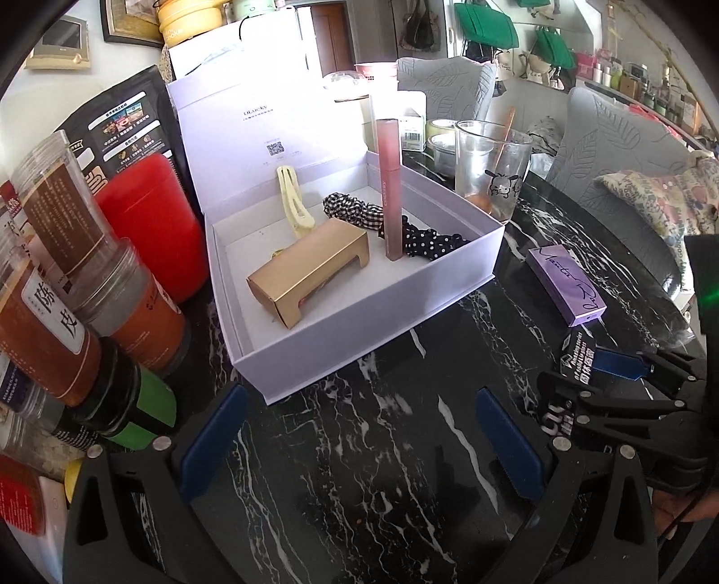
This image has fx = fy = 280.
camera depth of the spot at (157, 274) - 0.22m
the spot at (250, 463) depth - 0.16m
distance camera to the spot at (498, 180) - 0.23m
Distance (the spot at (250, 463), the spot at (157, 274)) - 0.19m
distance from the spot at (488, 431) to the spot at (421, 462) - 0.07m
the spot at (421, 462) range from camera - 0.15m
estimated depth of the spot at (147, 391) - 0.15m
